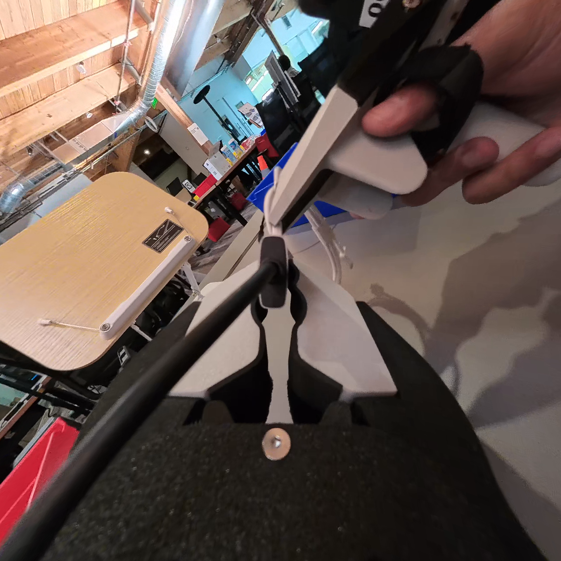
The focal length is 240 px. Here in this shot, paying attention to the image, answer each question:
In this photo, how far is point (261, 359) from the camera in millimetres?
72

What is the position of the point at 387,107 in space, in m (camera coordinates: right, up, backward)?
(0.047, 0.076, -0.103)

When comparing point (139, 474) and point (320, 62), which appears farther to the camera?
point (320, 62)

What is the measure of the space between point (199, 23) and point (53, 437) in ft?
19.04

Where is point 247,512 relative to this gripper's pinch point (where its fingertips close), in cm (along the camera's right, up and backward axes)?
(-0.4, -5.0, 10.3)

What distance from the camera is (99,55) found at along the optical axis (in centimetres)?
406.6

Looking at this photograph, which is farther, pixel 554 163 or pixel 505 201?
pixel 505 201

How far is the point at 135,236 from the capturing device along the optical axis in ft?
1.41

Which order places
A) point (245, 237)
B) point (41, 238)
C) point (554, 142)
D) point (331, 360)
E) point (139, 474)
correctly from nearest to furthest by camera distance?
point (139, 474) < point (331, 360) < point (554, 142) < point (41, 238) < point (245, 237)

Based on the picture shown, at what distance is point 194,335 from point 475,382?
0.16 meters

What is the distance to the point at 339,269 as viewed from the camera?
186mm

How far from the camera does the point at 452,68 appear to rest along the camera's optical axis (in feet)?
0.30

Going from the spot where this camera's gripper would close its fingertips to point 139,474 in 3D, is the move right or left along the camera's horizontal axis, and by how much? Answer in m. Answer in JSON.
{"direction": "left", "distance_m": 0.025}

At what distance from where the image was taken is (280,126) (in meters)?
2.77

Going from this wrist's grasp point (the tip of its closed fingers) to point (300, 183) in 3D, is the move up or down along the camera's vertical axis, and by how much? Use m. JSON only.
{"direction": "up", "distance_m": 0.037}

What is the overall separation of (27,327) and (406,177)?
1.607 feet

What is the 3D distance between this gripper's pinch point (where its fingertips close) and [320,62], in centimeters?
254.4

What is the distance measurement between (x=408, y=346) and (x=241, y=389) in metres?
0.05

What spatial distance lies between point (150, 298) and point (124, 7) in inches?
227.62

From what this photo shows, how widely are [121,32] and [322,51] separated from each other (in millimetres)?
3765

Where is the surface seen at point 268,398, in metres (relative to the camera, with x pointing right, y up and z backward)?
(-0.012, -0.115, -0.230)

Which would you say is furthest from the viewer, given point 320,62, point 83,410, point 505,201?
point 320,62

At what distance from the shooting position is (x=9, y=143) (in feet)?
12.01

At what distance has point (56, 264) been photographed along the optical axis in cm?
37.8

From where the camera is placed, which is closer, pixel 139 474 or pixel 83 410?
pixel 139 474

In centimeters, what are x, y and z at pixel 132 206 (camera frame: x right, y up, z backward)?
(-28.5, 14.3, -45.3)

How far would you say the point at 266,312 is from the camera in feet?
0.37
